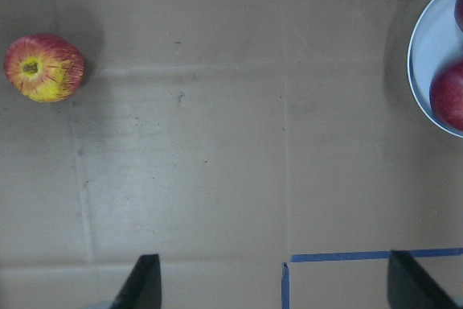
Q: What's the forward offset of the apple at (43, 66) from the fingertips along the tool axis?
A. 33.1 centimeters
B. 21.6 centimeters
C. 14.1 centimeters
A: B. 21.6 centimeters
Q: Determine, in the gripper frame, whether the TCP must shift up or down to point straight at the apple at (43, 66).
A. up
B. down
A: A. up
